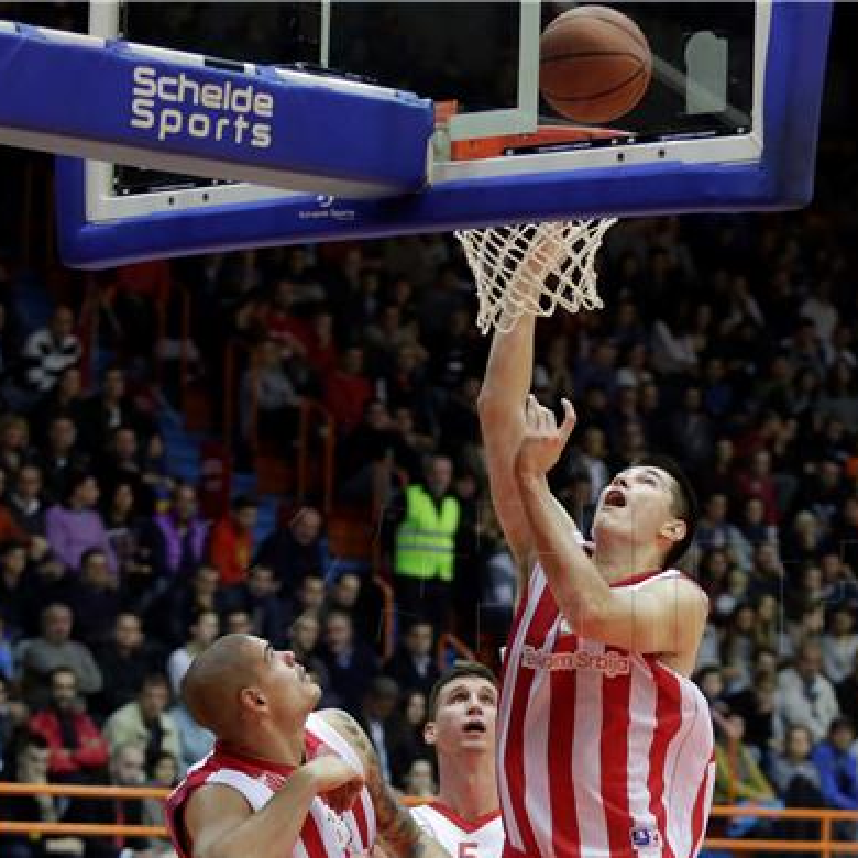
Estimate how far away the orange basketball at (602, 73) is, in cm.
614.5
